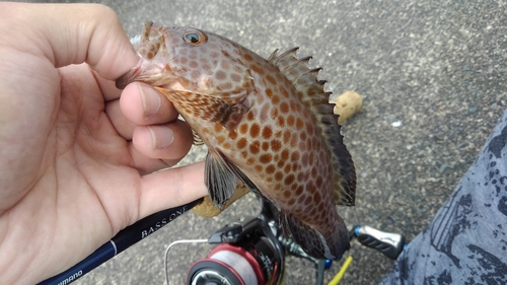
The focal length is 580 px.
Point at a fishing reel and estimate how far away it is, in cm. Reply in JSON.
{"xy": [268, 252], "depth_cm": 33.1}
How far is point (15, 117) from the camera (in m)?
0.244
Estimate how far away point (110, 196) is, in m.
0.286
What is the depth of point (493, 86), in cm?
40.7
